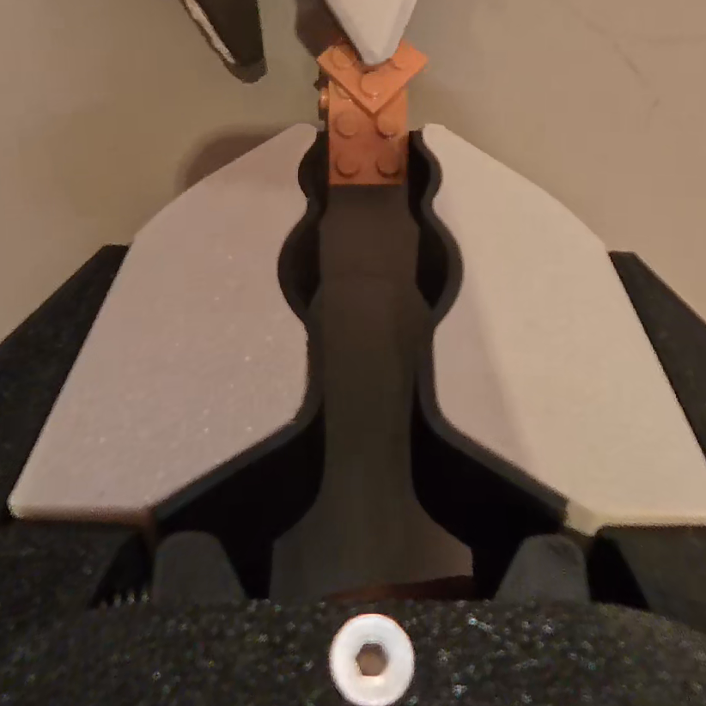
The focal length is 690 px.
When point 130,390 and the orange brick assembly near 367,127 are compared by distance to the camera, the closer is point 130,390.
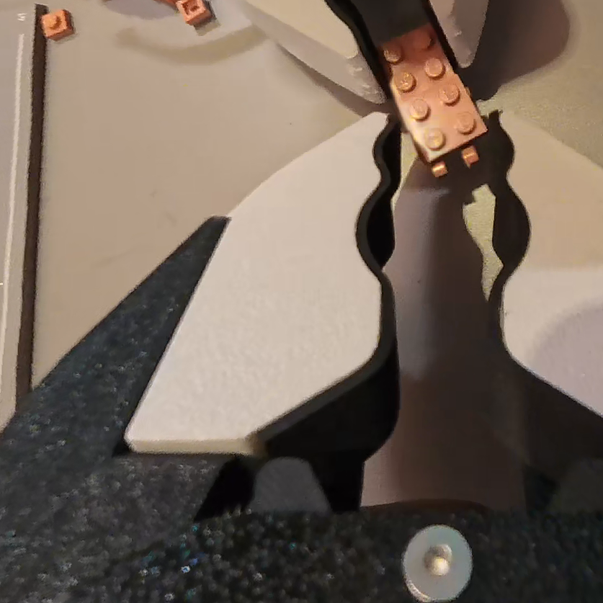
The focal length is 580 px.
When point 488,307 and point 125,268 are compared by distance to the camera, the closer is point 488,307.
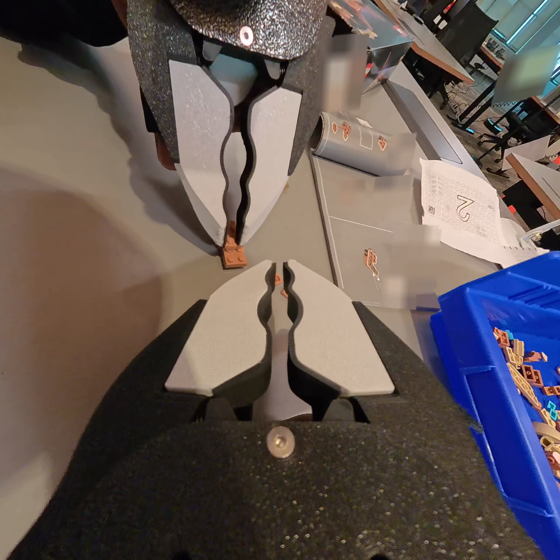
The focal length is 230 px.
When the curled page near 357,142 and the printed sheet near 460,209 are compared by distance to the camera, the closer is the curled page.
